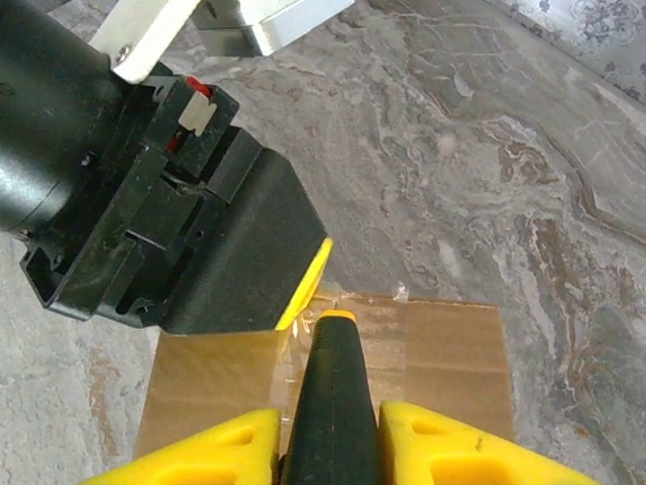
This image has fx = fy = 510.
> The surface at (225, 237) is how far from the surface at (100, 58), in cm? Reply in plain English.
As the crow flies, the surface at (100, 58) to the surface at (225, 237) is 5.7 centimetres.
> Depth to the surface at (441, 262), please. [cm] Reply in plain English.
Measured from the camera, the surface at (441, 262) is 39.3 centimetres away.
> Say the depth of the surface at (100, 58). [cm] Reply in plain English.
The distance from the camera to the surface at (100, 58) is 13.3 centimetres.
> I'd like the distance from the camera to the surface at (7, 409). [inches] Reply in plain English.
Along the camera's viewing axis, the surface at (7, 409) is 12.9 inches out.
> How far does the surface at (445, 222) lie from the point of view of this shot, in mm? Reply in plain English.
The distance between the lens and the surface at (445, 222) is 409 millimetres.
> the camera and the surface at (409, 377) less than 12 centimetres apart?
no
